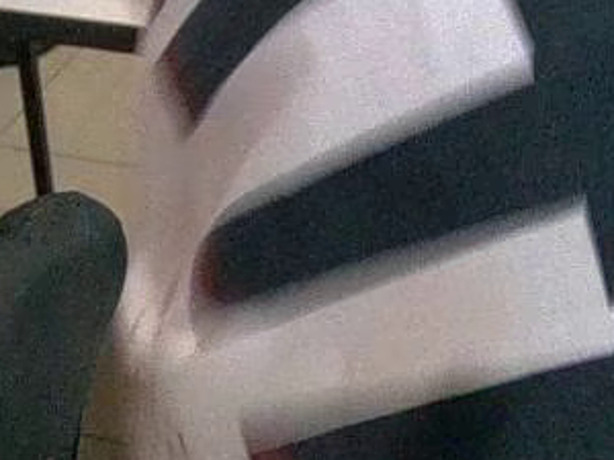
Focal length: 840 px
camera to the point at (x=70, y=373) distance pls 84 mm
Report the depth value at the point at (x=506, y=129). 142 mm
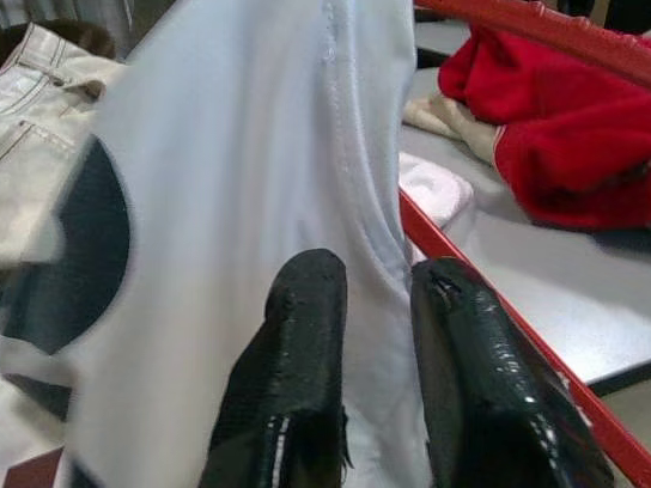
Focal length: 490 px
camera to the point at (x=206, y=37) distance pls 136 mm
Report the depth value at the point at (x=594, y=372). 251 mm
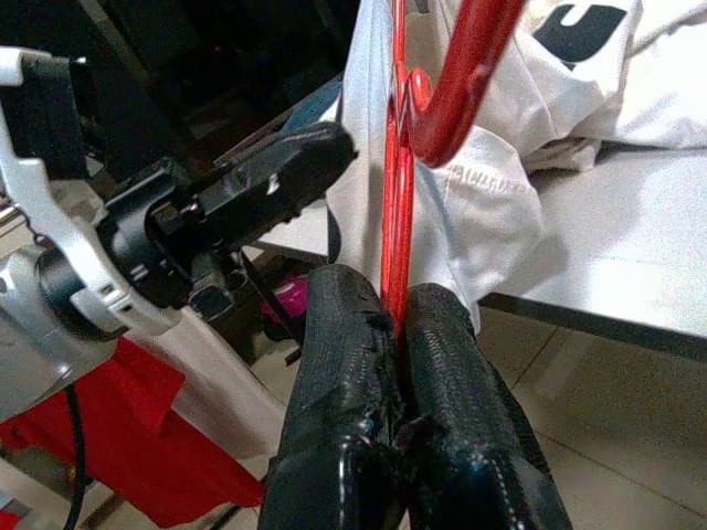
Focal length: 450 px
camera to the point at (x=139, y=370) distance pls 781 mm
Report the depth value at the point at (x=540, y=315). 255 mm
